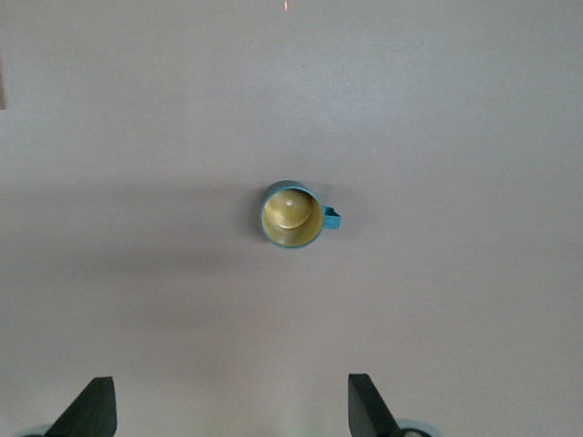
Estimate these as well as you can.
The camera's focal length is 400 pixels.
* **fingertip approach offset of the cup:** 44.1 centimeters
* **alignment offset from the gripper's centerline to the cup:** 6.8 centimeters to the right, then 4.3 centimeters up
